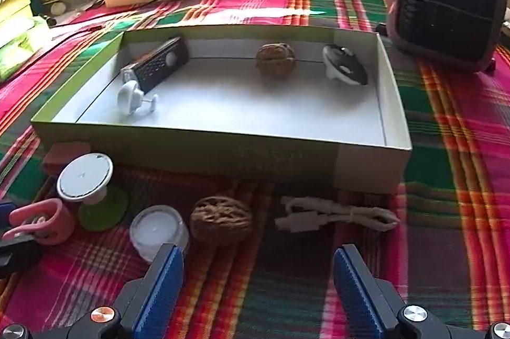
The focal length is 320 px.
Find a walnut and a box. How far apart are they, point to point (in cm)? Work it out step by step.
Walnut: pixel (220, 221), depth ~ 14.2 cm
Box: pixel (220, 120), depth ~ 22.4 cm
Gap in the image plane ~ 5.9 cm
Depth gap = 22.4 - 14.2 = 8.2 cm
Distance = sqrt(gap in the image plane**2 + depth gap**2) = sqrt(5.9**2 + 8.2**2) = 10.1 cm
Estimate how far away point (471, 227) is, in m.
0.152
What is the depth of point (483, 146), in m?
0.194
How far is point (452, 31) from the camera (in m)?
0.237
